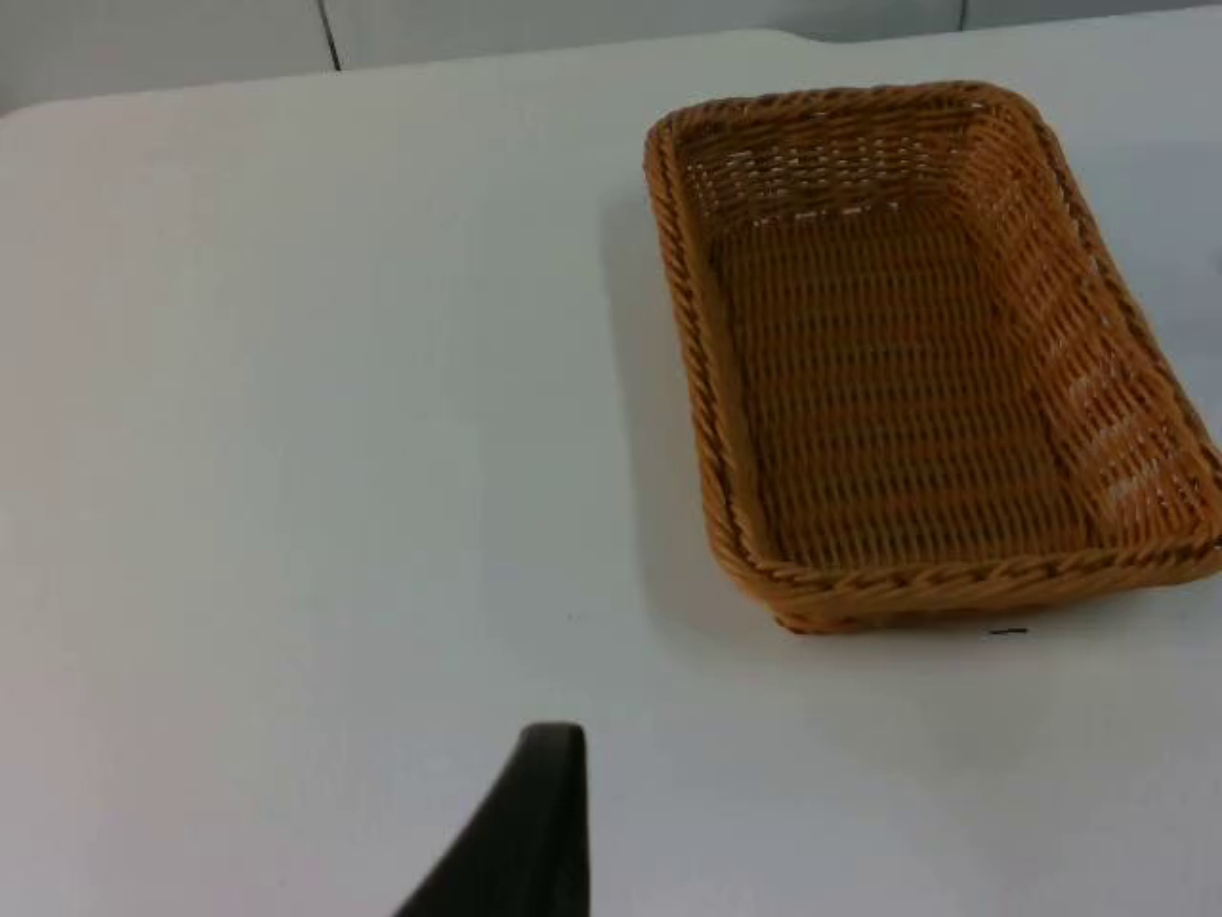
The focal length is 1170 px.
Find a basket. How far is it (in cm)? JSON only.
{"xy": [955, 583], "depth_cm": 39.9}
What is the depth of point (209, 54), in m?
0.710
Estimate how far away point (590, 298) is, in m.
0.588
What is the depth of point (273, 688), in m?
0.453
